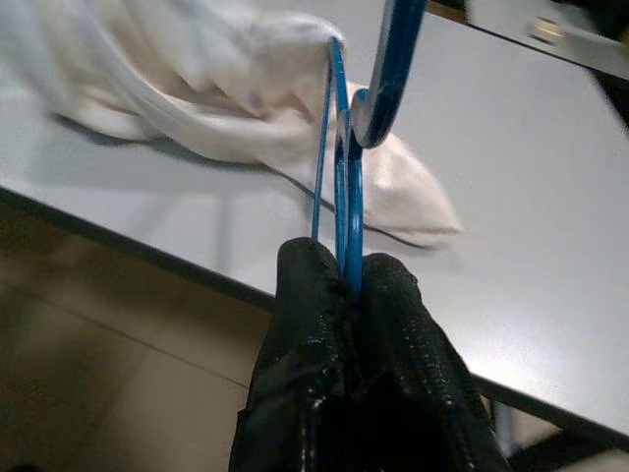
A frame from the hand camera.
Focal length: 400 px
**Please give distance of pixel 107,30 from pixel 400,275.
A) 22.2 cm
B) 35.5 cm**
A

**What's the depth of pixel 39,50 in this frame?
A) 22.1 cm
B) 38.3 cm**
A

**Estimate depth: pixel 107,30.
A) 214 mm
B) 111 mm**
A

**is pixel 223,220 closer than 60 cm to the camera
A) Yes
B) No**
A

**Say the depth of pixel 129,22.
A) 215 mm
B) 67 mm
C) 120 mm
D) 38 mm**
A

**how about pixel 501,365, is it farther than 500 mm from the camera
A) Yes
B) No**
B

